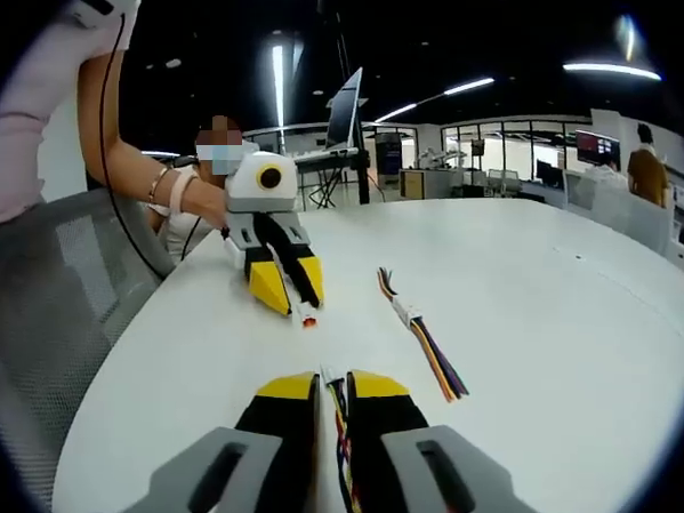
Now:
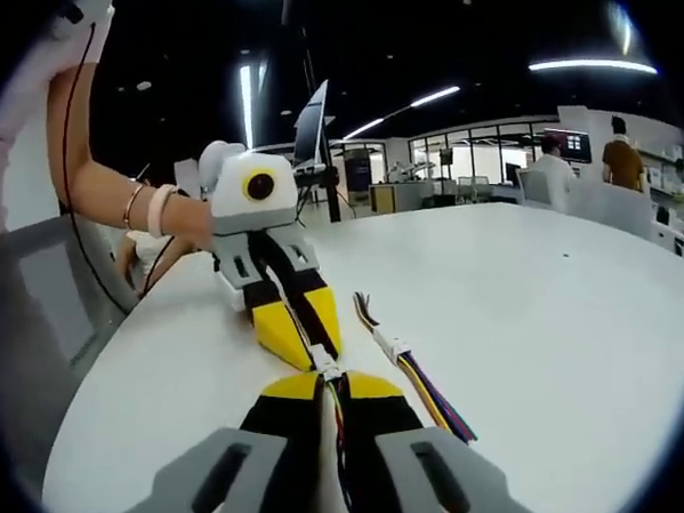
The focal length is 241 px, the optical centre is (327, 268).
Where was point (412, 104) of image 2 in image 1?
[446, 92]
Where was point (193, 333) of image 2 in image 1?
[230, 294]
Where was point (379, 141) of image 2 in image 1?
[412, 126]
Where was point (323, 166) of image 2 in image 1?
[356, 149]
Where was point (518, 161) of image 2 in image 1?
[550, 159]
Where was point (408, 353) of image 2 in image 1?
[419, 318]
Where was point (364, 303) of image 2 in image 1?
[387, 277]
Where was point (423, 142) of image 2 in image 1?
[455, 130]
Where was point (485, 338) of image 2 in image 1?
[489, 317]
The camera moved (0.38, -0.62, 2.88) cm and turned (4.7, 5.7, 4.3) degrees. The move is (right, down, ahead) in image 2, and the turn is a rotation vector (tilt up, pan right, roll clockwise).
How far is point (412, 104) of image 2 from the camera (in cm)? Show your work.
In image 1: (446, 92)
Lens distortion: too large to triangulate
Estimated depth ≈ 404.4 cm
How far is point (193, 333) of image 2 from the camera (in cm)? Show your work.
In image 1: (230, 294)
Lens distortion: too large to triangulate
Estimated depth ≈ 19.4 cm
